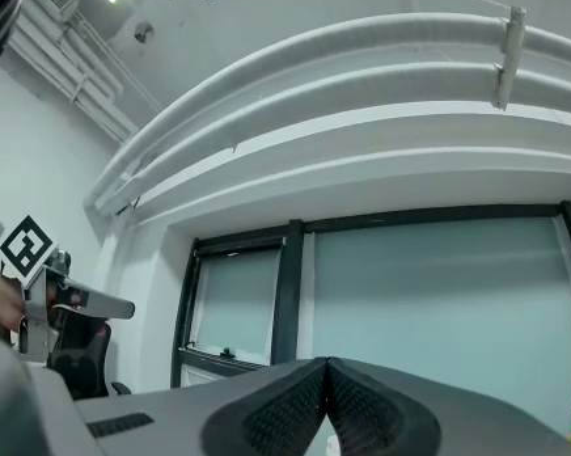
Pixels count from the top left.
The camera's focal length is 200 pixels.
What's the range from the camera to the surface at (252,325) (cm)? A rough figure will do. 113 centimeters.
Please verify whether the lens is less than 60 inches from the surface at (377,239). Yes.
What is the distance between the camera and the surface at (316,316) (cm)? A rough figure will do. 97 centimeters.
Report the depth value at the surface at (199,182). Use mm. 1351 millimeters.
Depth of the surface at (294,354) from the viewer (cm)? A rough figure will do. 89 centimeters.
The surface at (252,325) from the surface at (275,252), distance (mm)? 479 millimeters.
